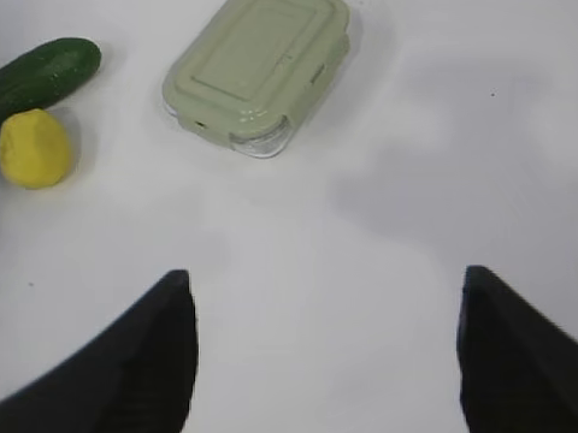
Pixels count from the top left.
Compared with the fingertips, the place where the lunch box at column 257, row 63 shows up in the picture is higher.
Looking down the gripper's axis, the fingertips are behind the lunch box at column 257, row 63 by 31.8 centimeters.
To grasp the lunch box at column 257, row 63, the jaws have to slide left.
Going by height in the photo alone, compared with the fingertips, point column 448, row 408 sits lower.
